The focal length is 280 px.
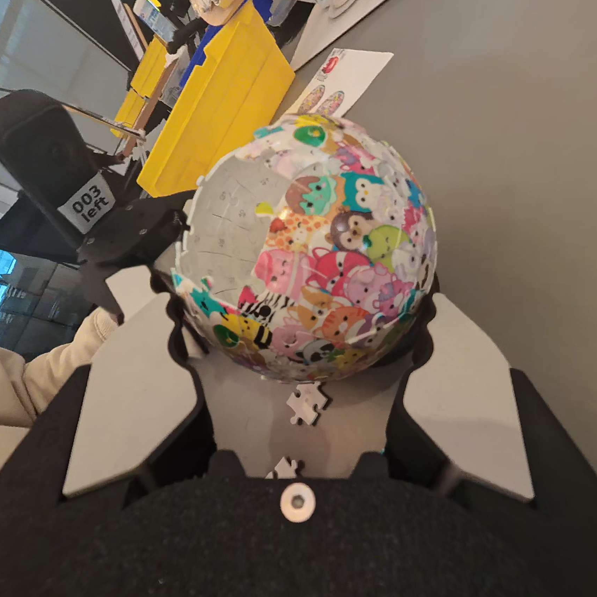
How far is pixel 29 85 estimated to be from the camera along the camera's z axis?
142.38 inches

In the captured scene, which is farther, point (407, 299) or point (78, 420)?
point (407, 299)

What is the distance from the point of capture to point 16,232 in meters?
1.04

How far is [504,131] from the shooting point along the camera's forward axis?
0.580 feet

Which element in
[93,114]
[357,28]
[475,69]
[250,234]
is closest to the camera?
[250,234]

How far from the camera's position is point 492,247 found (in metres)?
0.15

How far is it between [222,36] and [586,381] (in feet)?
2.09

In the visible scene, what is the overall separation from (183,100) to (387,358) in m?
0.62

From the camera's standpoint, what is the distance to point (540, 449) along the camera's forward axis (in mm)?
60

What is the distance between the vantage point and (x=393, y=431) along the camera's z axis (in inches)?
2.84

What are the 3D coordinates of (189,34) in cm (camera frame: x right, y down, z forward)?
(-33.7, -81.2, 90.8)

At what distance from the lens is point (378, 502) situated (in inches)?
1.88

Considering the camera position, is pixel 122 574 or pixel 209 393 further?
pixel 209 393

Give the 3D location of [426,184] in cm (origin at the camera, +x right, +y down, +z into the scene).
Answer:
(9.1, -8.0, 20.3)

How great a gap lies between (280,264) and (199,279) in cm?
3.3

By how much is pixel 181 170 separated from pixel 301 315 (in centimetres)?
39.8

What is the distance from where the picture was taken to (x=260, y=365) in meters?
0.11
